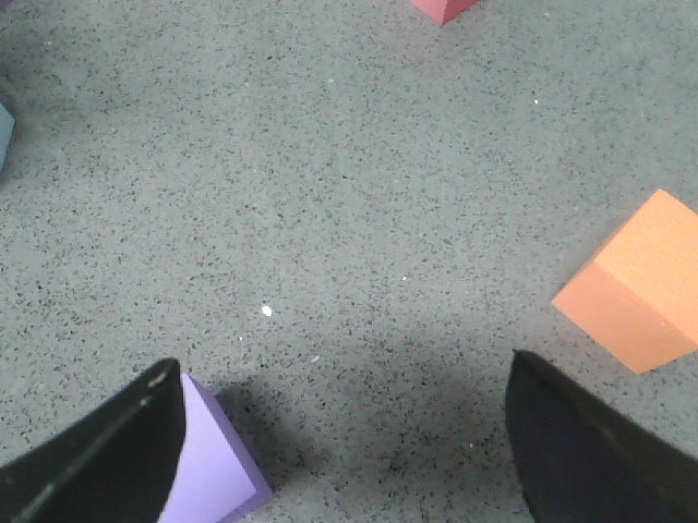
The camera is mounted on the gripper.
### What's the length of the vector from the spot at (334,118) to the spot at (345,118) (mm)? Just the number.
8

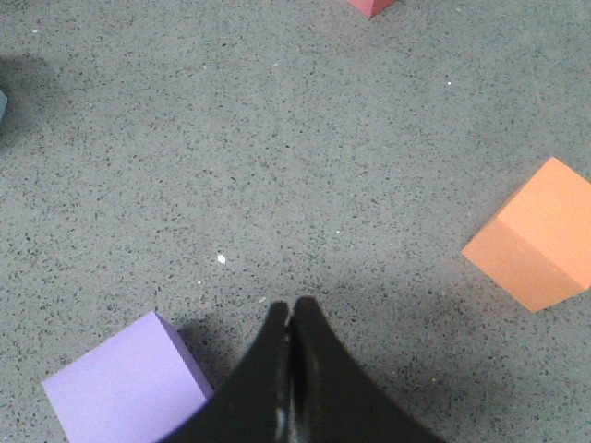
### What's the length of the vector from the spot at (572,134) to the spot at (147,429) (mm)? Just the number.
364

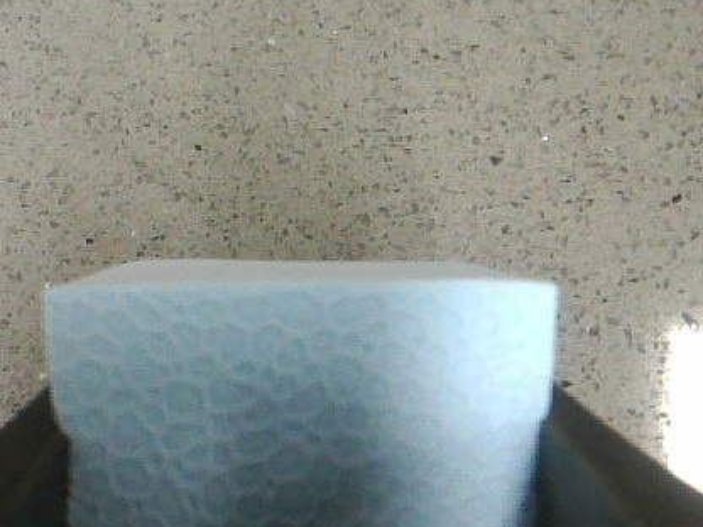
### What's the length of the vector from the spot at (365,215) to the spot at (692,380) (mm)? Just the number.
100

